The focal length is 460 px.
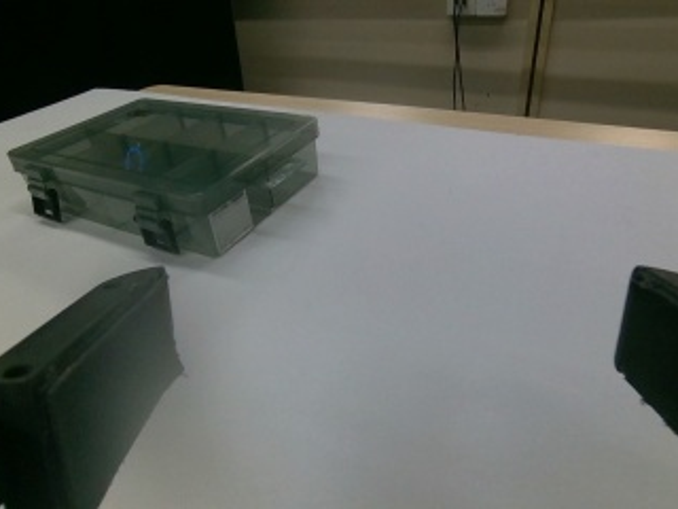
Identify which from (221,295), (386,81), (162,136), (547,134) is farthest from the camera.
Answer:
(386,81)

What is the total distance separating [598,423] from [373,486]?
0.298ft

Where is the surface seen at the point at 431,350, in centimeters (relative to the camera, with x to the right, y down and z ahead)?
(4.3, 4.5, 21.3)

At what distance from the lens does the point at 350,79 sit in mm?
1654

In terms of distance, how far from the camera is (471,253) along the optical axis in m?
0.271

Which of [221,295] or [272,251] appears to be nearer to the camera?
[221,295]

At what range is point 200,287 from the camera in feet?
0.884

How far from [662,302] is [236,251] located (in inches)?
9.80

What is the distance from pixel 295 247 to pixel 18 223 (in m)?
0.226

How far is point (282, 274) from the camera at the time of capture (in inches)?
10.71

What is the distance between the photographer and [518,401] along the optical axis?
0.613 ft

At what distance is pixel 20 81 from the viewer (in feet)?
2.918

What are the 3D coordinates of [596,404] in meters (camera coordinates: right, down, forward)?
(0.104, 0.060, 0.182)

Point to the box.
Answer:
(166, 162)

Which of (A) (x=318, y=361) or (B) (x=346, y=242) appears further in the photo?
(B) (x=346, y=242)

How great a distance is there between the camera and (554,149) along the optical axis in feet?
1.228

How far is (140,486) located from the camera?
0.173 m

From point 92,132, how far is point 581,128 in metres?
0.456
